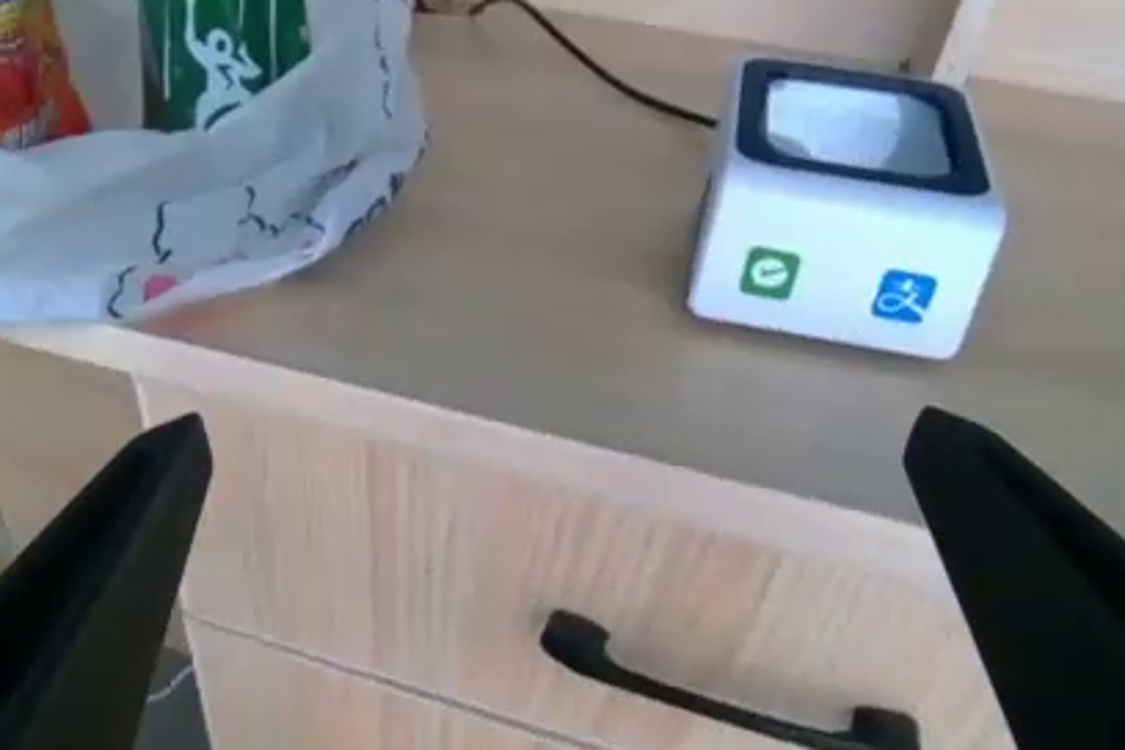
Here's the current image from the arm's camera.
1. If the scanner gets towed away from the middle of the image, which side goes first, left or right?
right
2. Scanning the photo from top to bottom, which of the scanner or the drawer handle would you reach first?
the scanner
